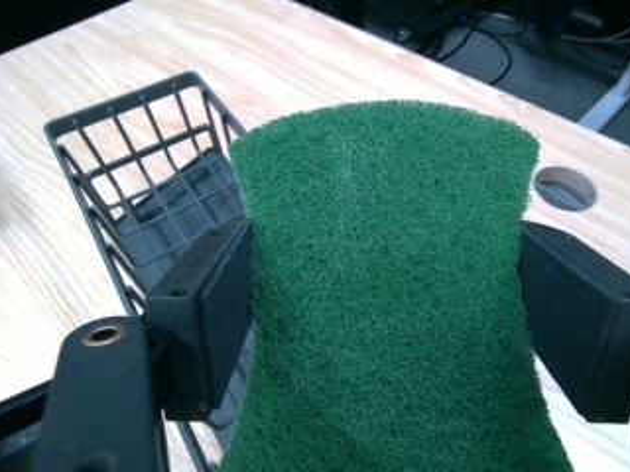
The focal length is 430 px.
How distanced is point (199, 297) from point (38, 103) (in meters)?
0.464

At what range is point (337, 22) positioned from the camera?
0.503m

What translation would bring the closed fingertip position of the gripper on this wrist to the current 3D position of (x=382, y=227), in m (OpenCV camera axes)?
(-0.004, -0.008, -0.028)

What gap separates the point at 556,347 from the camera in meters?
0.077

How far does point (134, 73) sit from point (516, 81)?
4.616ft

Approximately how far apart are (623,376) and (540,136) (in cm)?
35.8

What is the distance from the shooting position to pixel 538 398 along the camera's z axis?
8.0 cm

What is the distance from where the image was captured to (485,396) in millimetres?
78

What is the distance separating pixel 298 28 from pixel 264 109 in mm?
151

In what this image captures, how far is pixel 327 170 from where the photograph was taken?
0.285 ft

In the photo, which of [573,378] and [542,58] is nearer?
[573,378]

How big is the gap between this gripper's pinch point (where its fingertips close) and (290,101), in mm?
337

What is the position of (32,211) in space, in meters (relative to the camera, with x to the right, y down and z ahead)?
(-0.220, -0.019, 0.351)

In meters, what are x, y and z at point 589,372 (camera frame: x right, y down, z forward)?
(0.046, 0.023, 0.068)

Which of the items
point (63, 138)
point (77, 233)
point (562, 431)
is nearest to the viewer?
point (562, 431)

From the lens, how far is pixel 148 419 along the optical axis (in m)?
0.052

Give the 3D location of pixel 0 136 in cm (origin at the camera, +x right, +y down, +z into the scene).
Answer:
(-28.3, -9.0, 40.8)

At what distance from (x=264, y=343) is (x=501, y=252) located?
5.1 cm

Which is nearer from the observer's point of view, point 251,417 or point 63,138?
point 251,417

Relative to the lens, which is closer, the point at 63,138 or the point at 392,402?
the point at 392,402

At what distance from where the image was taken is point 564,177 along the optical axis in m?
0.350

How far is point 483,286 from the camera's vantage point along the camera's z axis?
82mm

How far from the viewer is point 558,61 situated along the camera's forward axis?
1.521m

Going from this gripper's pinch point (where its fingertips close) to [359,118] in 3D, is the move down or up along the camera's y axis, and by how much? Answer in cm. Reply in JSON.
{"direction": "up", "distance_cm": 3.1}

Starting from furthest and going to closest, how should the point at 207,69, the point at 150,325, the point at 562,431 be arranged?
1. the point at 207,69
2. the point at 562,431
3. the point at 150,325

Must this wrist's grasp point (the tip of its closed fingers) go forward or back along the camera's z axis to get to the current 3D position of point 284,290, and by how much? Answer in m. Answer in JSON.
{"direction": "back", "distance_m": 0.026}

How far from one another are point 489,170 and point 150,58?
476mm
